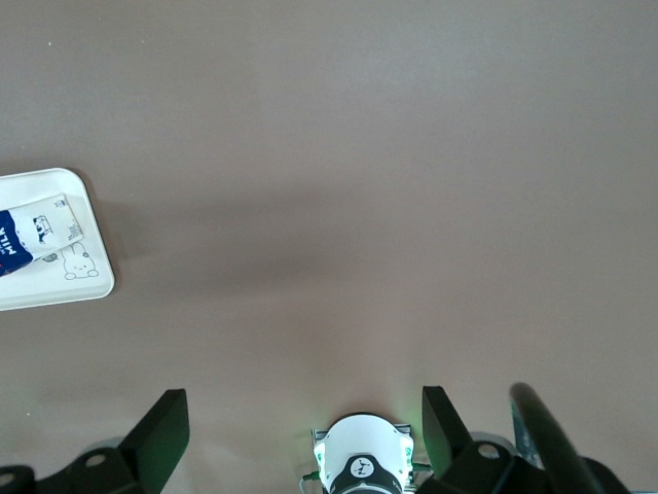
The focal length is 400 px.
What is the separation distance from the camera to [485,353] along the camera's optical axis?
0.693 meters

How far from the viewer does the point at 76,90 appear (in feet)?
1.901

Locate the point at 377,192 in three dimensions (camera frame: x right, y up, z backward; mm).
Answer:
(71, 86, -613)

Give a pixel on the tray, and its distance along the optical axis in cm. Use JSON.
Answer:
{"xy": [72, 293], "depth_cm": 67.6}

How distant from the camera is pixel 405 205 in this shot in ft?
2.024

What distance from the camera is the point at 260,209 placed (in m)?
0.627

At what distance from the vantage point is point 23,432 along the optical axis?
781 mm

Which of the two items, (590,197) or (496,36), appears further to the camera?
(590,197)

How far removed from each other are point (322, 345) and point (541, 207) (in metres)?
0.421

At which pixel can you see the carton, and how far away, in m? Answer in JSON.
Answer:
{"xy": [36, 235], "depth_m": 0.554}

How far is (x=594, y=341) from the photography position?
0.678 meters

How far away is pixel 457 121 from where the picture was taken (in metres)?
0.577

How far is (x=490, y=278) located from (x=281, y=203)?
361mm

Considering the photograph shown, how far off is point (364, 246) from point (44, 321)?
583 millimetres

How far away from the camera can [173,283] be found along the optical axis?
2.200 ft

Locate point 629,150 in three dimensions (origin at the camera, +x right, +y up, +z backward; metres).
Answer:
(0.440, 0.144, -0.581)

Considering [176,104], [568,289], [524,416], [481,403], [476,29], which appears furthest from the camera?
[481,403]

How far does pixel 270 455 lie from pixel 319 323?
30.9 cm

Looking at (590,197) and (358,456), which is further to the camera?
(358,456)
